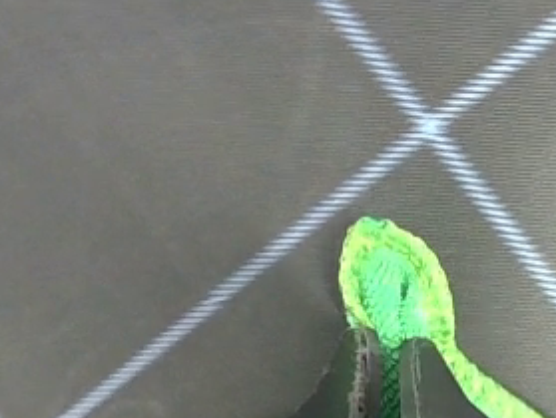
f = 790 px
distance from point (383, 275) to point (313, 160)? I need it in inches.
=> 1.0 inches.
Estimate the distance from the camera to point (345, 345). I need it in inches.
=> 5.3 inches.
What is the depth value of point (0, 142)? I need it in inches.
=> 6.6 inches.
Work out how far point (313, 160) is from the camera's viewpoint. I need it in inches.
=> 6.1 inches.
Does the gap between the lens and point (383, 275) exceed 10 inches? Yes or no?
=> No.
